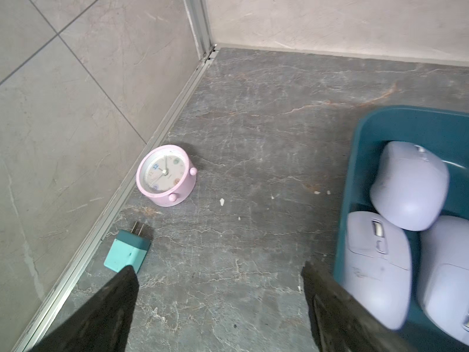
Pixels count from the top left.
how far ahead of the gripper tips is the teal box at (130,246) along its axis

0.124 meters

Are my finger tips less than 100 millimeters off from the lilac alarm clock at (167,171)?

no

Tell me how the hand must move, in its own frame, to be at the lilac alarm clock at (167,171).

0.081 meters to the left, 0.051 meters down and 0.203 meters forward

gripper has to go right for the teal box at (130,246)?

no

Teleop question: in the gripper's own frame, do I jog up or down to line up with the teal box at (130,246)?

down

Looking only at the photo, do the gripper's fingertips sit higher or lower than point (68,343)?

higher

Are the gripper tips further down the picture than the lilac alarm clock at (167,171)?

yes

